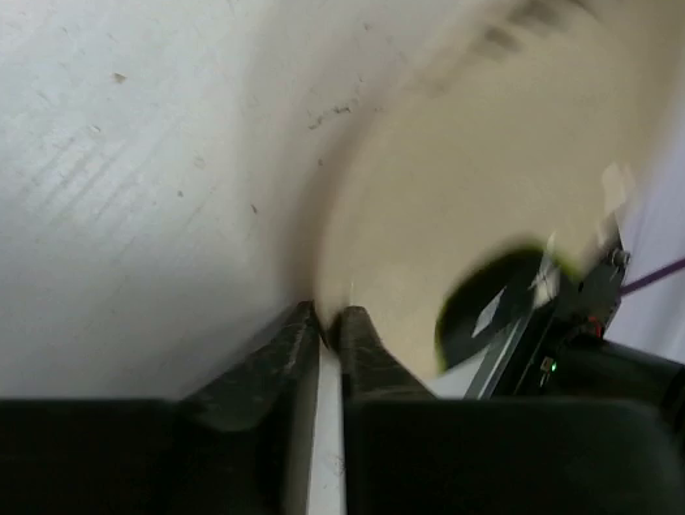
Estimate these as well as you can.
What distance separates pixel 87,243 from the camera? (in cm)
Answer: 11cm
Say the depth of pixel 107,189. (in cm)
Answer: 11cm
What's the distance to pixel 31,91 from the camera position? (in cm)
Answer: 9cm
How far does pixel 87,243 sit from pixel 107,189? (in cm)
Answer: 1cm
